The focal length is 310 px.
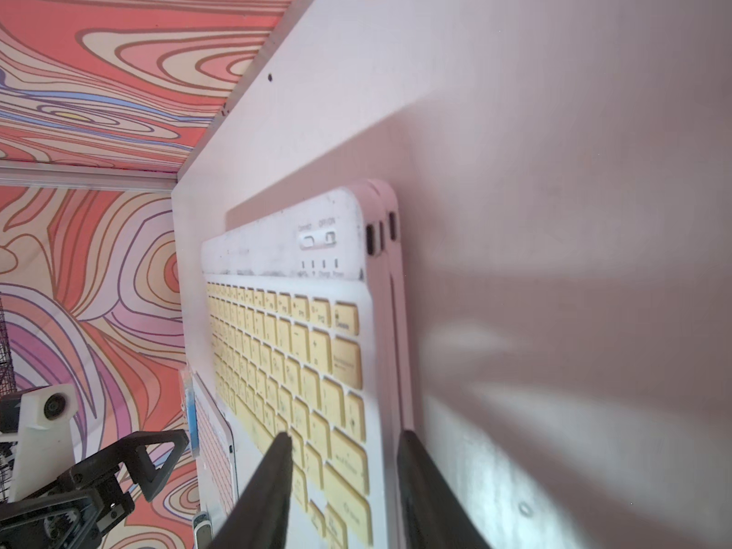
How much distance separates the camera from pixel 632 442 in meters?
0.070

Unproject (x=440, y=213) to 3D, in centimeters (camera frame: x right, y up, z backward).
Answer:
(2.4, 1.8, -10.2)

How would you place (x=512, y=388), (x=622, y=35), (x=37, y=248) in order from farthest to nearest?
(x=37, y=248) → (x=512, y=388) → (x=622, y=35)

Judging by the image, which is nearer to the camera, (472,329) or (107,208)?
(472,329)

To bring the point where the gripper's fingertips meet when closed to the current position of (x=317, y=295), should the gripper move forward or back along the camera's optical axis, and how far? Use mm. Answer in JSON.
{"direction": "forward", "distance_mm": 26}

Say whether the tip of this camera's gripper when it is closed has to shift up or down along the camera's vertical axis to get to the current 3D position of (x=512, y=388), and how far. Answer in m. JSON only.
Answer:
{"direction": "up", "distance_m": 0.021}

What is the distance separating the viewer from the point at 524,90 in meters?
0.078

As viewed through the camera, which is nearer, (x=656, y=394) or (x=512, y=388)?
(x=656, y=394)

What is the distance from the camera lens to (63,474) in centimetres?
26.2

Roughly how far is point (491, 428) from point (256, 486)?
2.67 inches

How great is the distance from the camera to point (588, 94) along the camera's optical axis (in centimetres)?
6.9

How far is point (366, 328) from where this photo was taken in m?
0.100

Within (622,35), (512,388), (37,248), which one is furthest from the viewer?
(37,248)

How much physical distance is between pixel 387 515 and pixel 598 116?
11.6cm

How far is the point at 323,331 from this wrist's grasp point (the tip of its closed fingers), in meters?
0.041

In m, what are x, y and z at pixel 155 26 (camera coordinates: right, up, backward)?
(-0.157, 0.172, -0.216)

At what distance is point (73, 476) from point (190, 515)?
60.4 cm

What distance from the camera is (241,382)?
0.218 meters

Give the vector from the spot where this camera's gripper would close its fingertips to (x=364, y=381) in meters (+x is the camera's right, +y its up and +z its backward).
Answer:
(0.006, 0.017, -0.007)

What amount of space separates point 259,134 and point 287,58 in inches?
2.23

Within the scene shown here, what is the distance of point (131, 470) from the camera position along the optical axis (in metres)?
0.310

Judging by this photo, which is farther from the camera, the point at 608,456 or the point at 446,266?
the point at 446,266

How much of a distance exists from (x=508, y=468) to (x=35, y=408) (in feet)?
1.230

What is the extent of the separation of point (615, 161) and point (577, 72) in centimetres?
2.0

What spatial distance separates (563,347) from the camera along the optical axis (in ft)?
0.257

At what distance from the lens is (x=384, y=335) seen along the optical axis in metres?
0.100

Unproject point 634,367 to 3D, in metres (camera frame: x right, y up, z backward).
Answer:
(0.056, -0.018, -0.069)
